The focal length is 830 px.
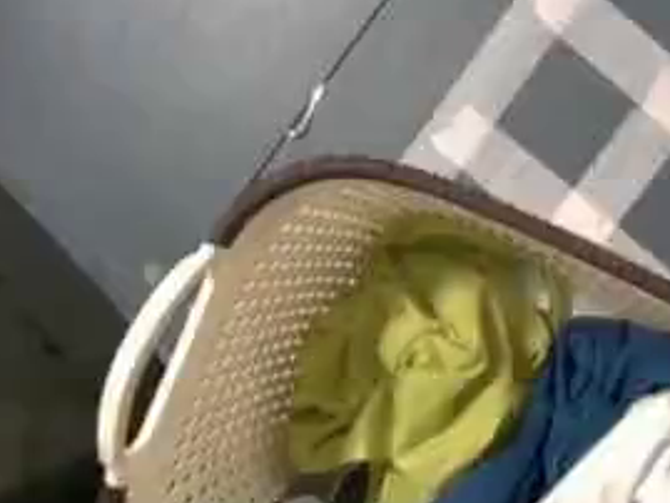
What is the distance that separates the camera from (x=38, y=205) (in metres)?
0.74

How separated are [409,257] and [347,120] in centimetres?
14.3

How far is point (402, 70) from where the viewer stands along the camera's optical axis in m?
0.64

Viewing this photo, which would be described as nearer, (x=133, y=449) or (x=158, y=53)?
(x=133, y=449)

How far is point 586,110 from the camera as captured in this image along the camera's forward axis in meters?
0.59

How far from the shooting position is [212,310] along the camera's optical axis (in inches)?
18.30

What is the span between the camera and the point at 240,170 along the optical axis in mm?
685

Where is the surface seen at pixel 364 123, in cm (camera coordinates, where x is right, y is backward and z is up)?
(2.6, -64.9, 9.9)

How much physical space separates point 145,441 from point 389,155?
0.29 metres

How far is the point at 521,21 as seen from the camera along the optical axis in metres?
0.60

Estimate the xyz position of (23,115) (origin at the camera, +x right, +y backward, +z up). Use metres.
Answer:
(-0.248, -0.738, 0.110)

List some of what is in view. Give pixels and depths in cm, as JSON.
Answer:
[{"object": "yellow-green cloth", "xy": [419, 357], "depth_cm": 53.7}]

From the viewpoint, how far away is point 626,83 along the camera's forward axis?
0.58 metres

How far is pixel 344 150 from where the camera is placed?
0.66 m

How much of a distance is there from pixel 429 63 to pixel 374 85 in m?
0.05

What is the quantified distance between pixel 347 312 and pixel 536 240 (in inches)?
8.09

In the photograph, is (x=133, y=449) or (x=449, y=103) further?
(x=449, y=103)
